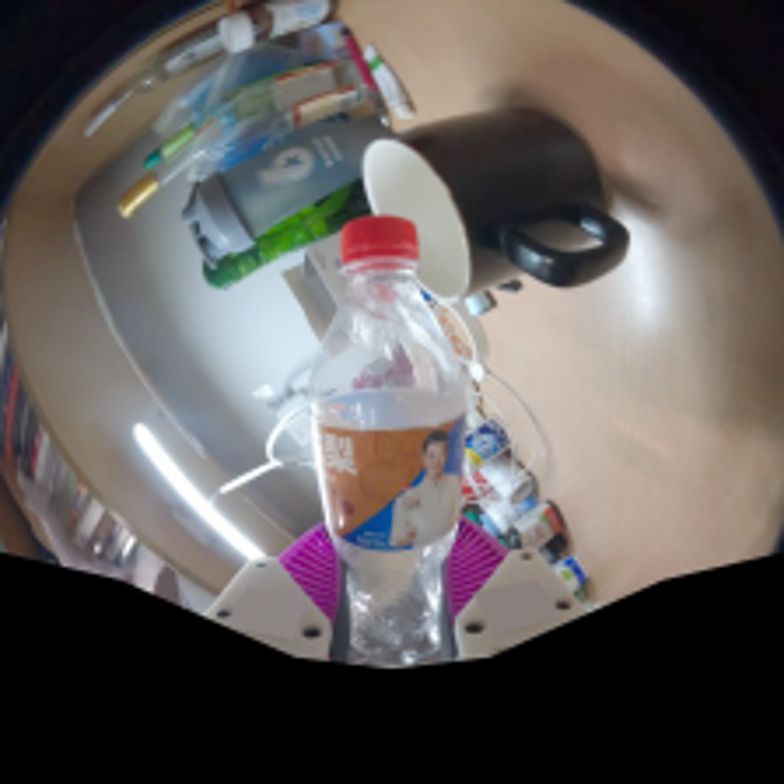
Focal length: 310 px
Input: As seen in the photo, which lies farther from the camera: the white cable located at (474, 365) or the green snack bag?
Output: the white cable
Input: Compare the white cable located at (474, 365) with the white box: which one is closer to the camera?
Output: the white box
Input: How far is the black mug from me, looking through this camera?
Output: 9.9 cm
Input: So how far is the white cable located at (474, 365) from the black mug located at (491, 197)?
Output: 31.3 cm
